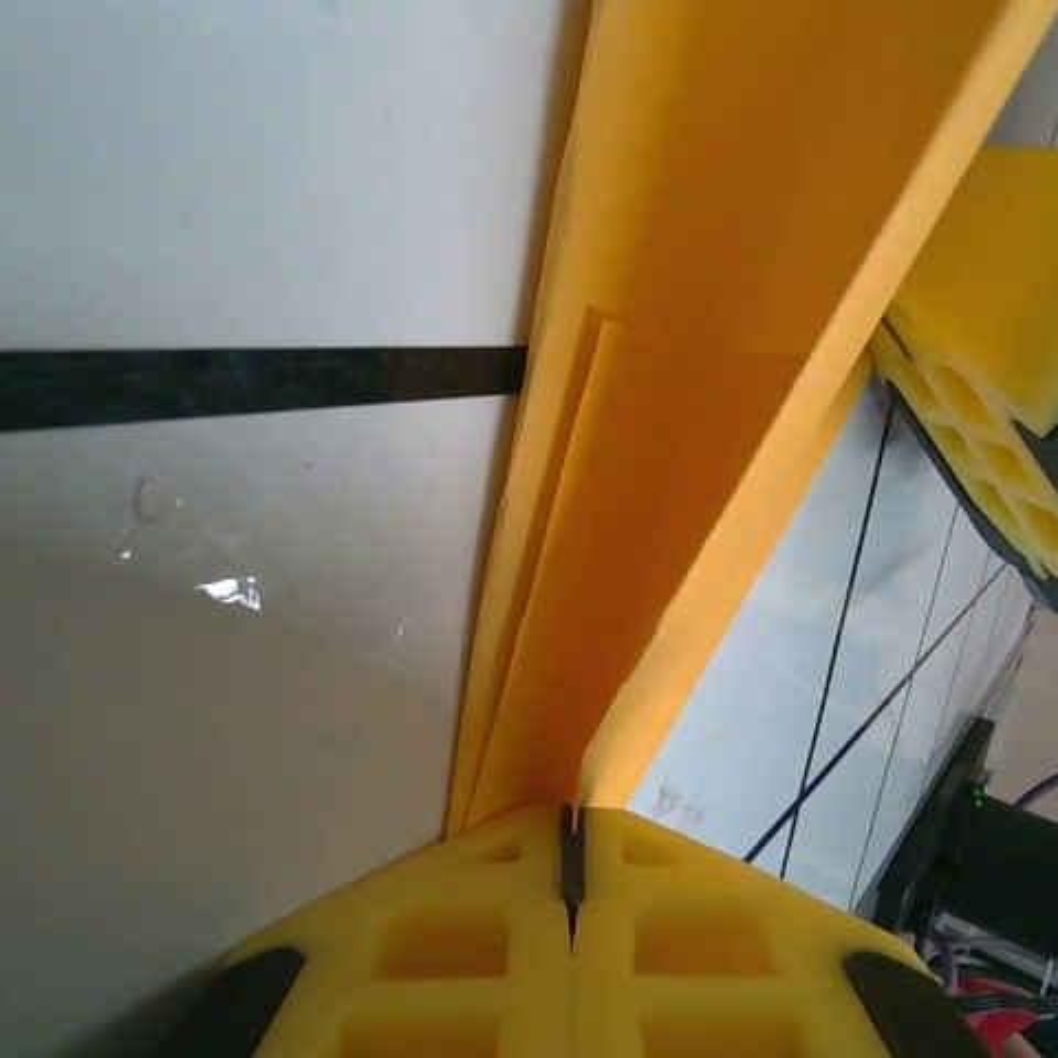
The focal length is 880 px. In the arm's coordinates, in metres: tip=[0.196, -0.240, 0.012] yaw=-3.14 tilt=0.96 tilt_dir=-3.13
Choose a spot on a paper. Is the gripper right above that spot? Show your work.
Paper: pixel (741, 400)
Where the gripper would land: (528, 828)
Error right in the picture ≈ 0.010 m
Error up in the picture ≈ 0.049 m
Picture right, in the arm's axes = (cos(yaw), sin(yaw)) = (cos(-3.14), sin(-3.14)) = (-1.000, -0.002)
Picture up, in the arm's axes = (-sin(yaw), cos(yaw)) = (0.002, -1.000)
Move = error right × picture right + error up × picture up = 0.010 × (-1.000, -0.002) + 0.049 × (0.002, -1.000) = (-0.010, -0.049) m
Goal = tip + move = (0.196, -0.240) + (-0.010, -0.049) = (0.186, -0.289) m
Length of the move = √((-0.010)² + (-0.049)²) = 0.050 m
Lined up (within 0.02 m)? 0.050 ≥ 0.02, so no
